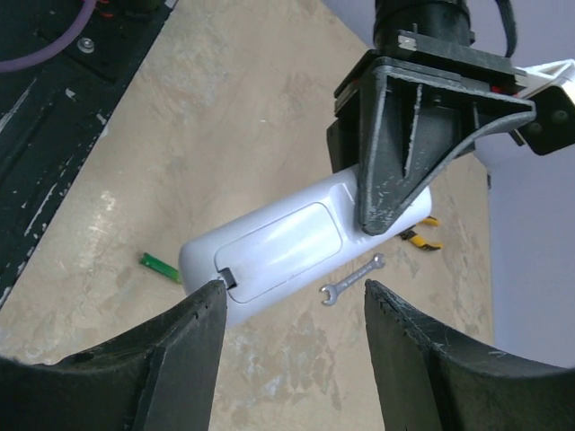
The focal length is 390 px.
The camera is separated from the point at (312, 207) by 191 mm.
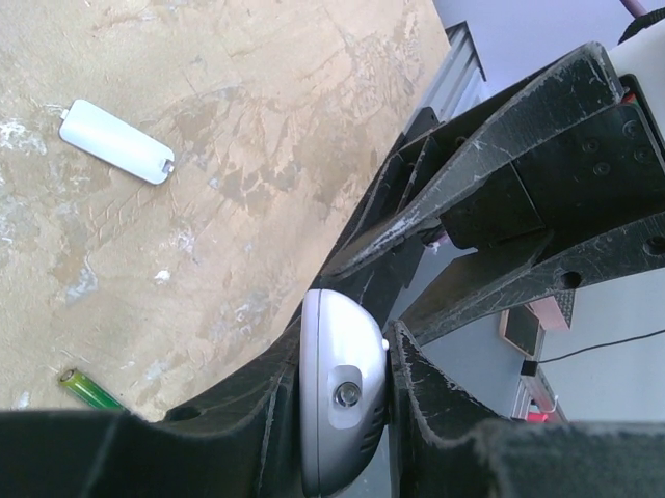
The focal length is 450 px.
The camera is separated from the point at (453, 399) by 78 mm.
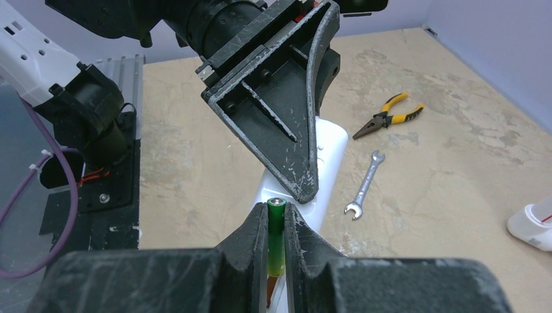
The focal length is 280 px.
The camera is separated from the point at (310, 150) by 162 mm.
